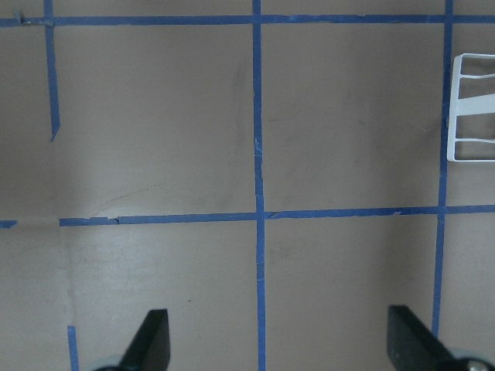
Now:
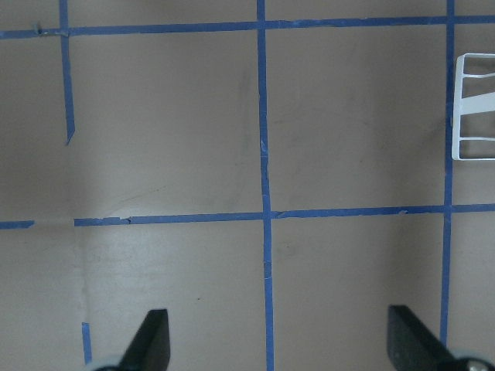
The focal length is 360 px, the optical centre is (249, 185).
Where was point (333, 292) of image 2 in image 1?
[326, 293]
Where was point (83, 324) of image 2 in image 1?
[69, 327]
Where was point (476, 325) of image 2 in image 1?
[467, 326]
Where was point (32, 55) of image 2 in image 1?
[13, 45]
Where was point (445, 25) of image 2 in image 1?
[443, 24]
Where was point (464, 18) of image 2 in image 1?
[462, 17]
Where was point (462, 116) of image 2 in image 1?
[458, 117]
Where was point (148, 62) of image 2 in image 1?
[138, 56]
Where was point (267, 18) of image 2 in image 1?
[262, 13]
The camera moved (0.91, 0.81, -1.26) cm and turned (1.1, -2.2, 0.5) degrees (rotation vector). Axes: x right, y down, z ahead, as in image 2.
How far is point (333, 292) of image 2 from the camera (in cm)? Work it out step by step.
Match in image 1: (326, 293)
Lens distortion: small
Corrected for the turn = (326, 293) rotated by (-1.1, 2.2, -0.5) degrees = (342, 301)
Parallax in x = 342 - 333 = 9 px, too small to triangulate
Depth ≈ 48.3 cm
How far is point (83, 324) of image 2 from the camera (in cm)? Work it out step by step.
Match in image 1: (69, 327)
Lens distortion: small
Corrected for the turn = (69, 327) rotated by (-1.1, 2.2, -0.5) degrees = (86, 334)
Parallax in y = 334 - 324 = 10 px
Pixels from centre = 334 - 185 = 149 px
Depth = (focal length * move down - pixels from centre * move ahead) / parallax = (360 * 0.81 - 149 * (-1.26)) / 10 = (291.6 - (-187.74)) / 10 = 479.34 / 10 = 47.9 cm
